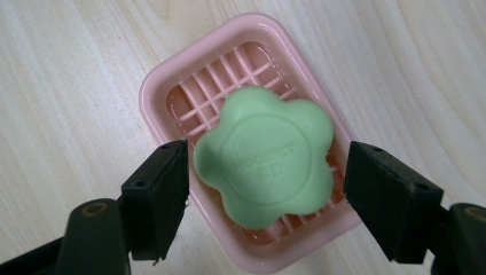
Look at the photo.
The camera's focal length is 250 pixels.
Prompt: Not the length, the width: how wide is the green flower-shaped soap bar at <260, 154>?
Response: around 57 millimetres

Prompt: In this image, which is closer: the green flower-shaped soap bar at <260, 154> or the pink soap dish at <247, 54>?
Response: the green flower-shaped soap bar

